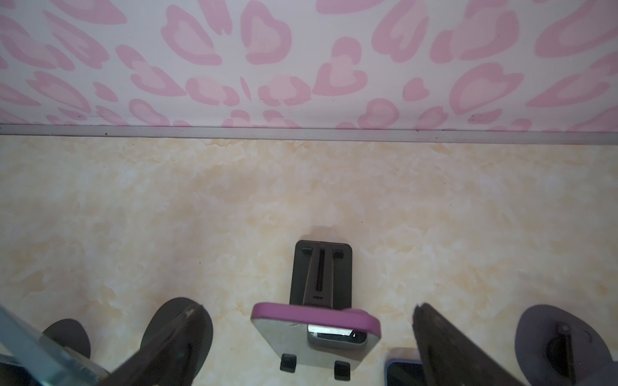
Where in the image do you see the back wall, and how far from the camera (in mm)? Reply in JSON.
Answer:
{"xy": [301, 67], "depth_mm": 266}

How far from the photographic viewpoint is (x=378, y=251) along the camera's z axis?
266mm

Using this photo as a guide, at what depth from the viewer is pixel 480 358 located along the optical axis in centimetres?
6.4

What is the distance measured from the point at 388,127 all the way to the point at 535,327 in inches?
11.07

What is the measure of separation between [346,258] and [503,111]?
0.943 ft

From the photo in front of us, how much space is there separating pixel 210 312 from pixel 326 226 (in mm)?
171

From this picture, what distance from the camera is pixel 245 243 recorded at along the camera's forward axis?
0.933 feet

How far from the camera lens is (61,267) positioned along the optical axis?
29.5 centimetres

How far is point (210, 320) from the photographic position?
0.838 ft

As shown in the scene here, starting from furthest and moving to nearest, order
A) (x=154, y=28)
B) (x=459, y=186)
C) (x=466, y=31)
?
(x=459, y=186), (x=154, y=28), (x=466, y=31)

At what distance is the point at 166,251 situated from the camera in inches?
11.43

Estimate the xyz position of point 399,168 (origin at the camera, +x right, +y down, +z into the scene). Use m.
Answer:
(0.128, -0.032, 0.302)

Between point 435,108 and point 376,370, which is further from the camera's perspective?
point 435,108

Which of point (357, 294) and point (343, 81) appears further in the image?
point (343, 81)

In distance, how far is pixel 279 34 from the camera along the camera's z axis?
233 millimetres

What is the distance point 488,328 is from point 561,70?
277 millimetres

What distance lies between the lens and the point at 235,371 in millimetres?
236

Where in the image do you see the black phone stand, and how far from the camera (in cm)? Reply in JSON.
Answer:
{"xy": [321, 267], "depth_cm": 22.2}

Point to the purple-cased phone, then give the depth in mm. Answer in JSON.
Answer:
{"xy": [287, 330], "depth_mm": 123}

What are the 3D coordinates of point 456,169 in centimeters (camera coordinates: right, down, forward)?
(20.3, -3.1, 29.4)
